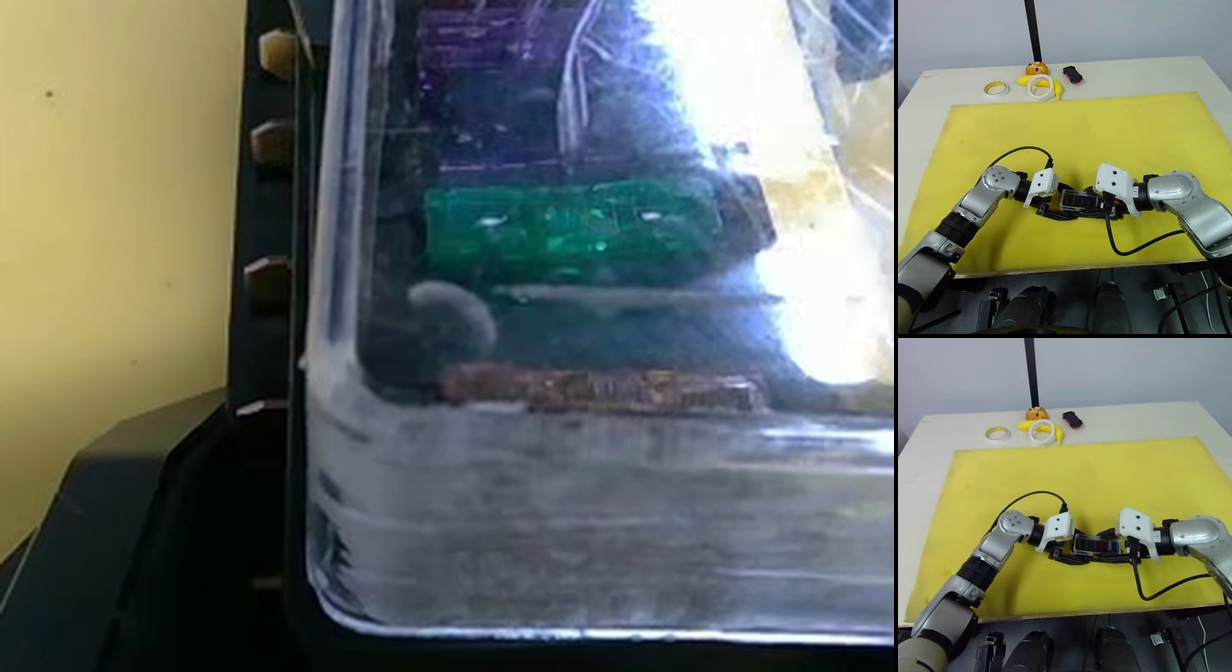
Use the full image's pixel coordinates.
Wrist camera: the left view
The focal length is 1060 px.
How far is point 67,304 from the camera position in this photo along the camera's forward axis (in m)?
0.117

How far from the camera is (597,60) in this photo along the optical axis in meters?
0.068

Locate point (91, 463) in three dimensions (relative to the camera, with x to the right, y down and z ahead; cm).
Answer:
(-2.4, 0.9, 7.1)

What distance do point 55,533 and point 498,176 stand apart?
35 millimetres

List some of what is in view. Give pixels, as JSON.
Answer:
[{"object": "fuse box", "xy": [367, 660]}]

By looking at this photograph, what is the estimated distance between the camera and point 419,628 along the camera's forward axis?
0.219 feet

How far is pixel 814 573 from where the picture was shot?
60 mm

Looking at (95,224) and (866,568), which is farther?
(95,224)

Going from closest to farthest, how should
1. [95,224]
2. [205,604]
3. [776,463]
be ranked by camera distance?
[776,463] → [205,604] → [95,224]

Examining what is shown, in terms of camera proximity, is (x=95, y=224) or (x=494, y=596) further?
(x=95, y=224)

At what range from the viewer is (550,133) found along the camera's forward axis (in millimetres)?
65

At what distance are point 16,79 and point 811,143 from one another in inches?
4.42

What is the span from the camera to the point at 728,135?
6.5cm

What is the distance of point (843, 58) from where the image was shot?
6.7 cm

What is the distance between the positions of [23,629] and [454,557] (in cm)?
2.5

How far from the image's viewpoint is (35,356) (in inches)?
4.43

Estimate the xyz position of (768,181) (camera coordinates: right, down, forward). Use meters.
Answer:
(0.019, -0.009, 0.063)
